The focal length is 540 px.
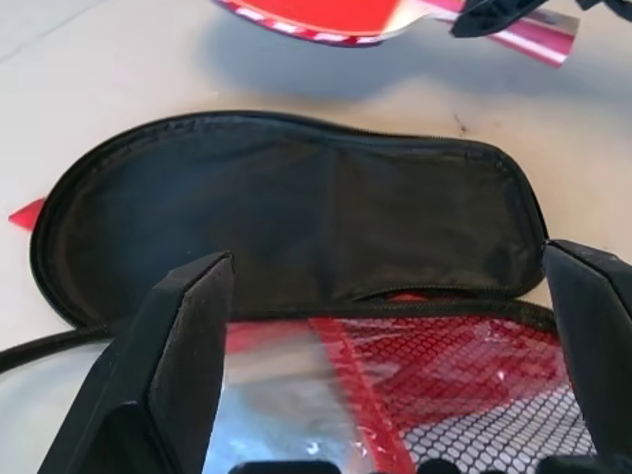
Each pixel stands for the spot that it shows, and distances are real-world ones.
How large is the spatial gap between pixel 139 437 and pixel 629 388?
0.076 meters

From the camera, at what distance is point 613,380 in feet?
0.286

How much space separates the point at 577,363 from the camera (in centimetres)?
10.2

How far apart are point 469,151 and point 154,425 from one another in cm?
26.2

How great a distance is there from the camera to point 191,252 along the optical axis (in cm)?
27.9

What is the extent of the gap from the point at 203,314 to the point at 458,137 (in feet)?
0.871

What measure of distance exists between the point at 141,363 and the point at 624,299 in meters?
0.079

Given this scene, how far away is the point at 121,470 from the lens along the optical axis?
0.079m

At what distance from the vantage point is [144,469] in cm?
8.4

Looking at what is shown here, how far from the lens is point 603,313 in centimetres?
9.1

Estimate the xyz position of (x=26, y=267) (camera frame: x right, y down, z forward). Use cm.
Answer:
(-14.8, 1.6, 28.5)

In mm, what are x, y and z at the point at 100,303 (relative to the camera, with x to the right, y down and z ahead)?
(-103, 32, 264)

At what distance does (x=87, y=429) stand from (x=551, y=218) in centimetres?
26.8

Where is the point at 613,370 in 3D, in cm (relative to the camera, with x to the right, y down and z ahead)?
(5.0, 2.3, 8.7)

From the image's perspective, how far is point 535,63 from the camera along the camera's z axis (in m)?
0.382

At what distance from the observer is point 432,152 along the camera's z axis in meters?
0.307

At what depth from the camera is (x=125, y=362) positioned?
3.35 inches
